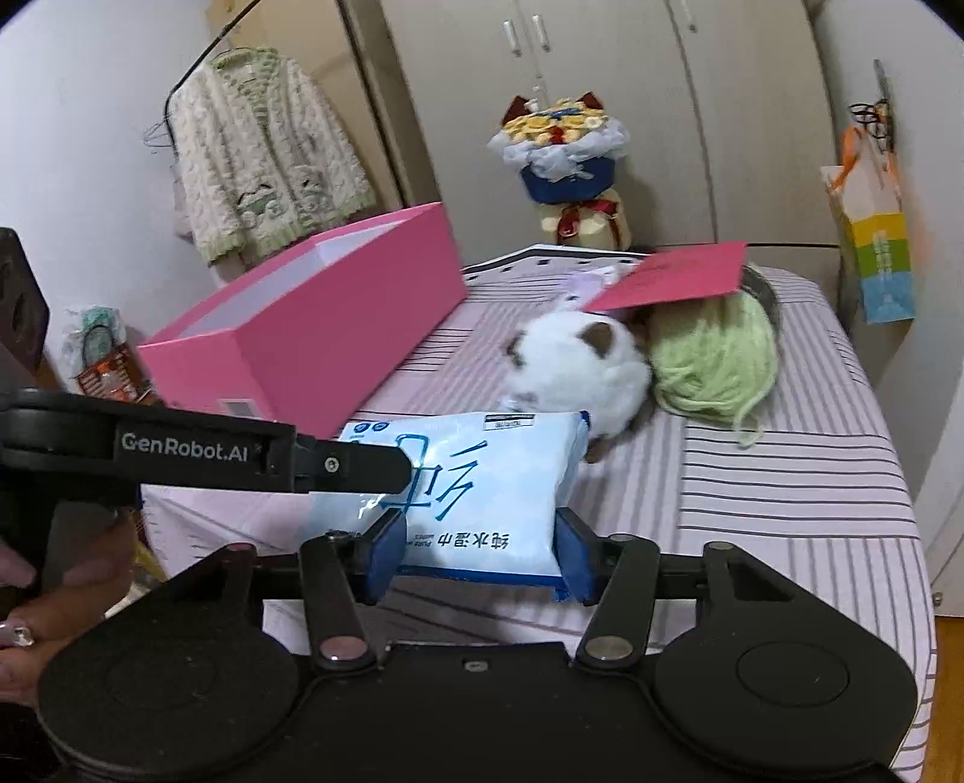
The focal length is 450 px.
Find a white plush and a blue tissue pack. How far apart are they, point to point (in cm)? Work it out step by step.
White plush: at (557, 368), depth ~ 22.0 cm
Blue tissue pack: at (483, 496), depth ~ 15.5 cm
Gap across the image ~ 6.4 cm
Depth gap = 22.0 - 15.5 = 6.5 cm
Straight-line distance = sqrt(gap across the image**2 + depth gap**2) = sqrt(6.4**2 + 6.5**2) = 9.1 cm
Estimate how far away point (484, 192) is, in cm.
109.3
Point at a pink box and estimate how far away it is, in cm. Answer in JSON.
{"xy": [296, 344], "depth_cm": 29.2}
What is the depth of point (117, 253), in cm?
115.7
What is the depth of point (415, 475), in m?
0.171
